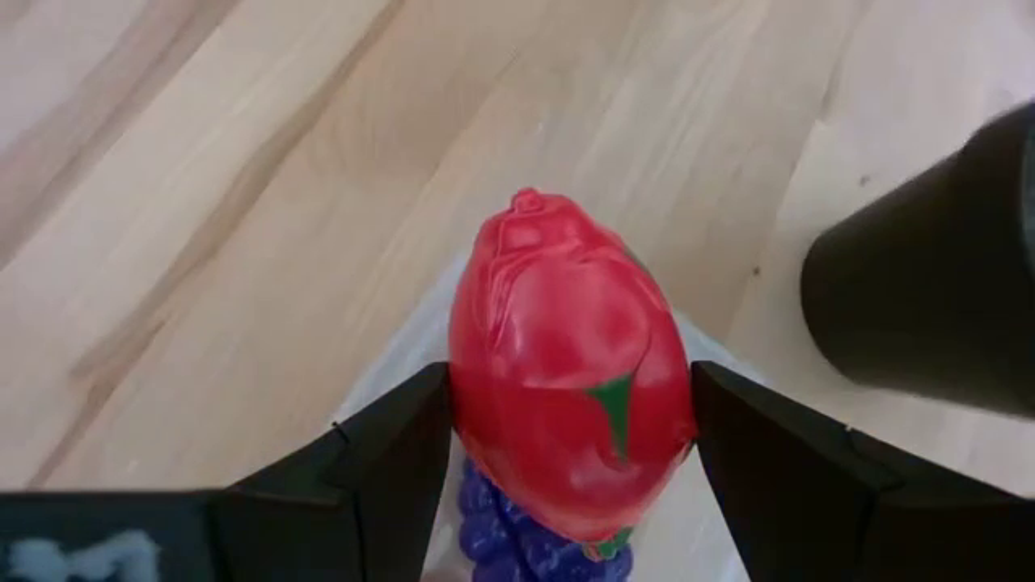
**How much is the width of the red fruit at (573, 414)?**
0.050 metres.

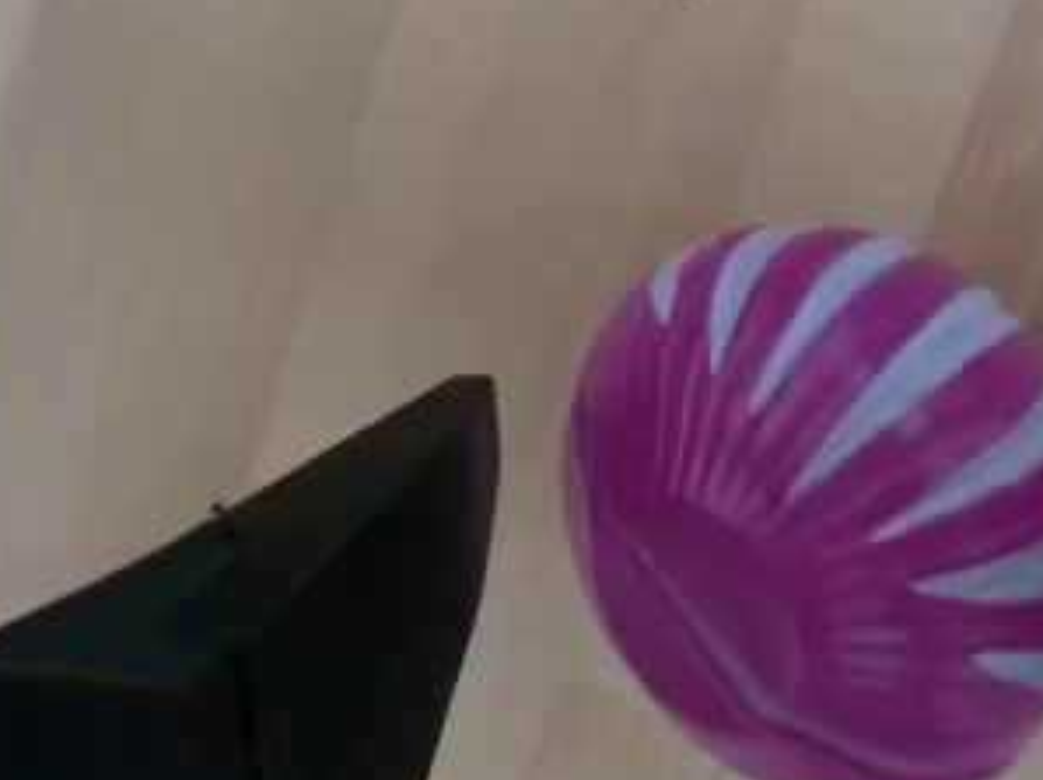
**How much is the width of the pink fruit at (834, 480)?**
0.053 metres.

